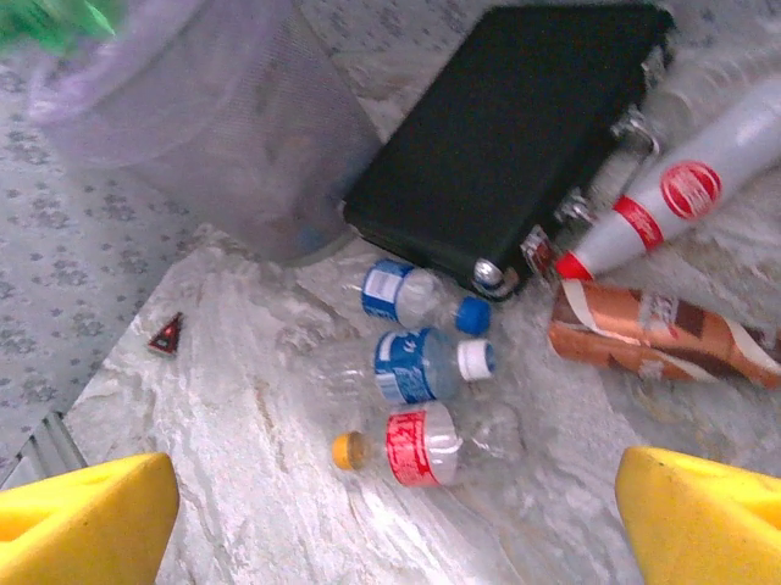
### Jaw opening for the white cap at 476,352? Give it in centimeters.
About 3.0 centimetres

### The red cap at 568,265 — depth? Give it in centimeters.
About 37.9 centimetres

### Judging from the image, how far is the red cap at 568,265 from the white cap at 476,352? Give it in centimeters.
About 10.3 centimetres

